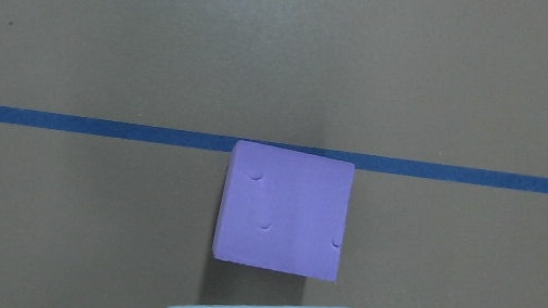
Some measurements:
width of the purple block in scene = 6.2 cm
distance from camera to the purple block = 24.6 cm
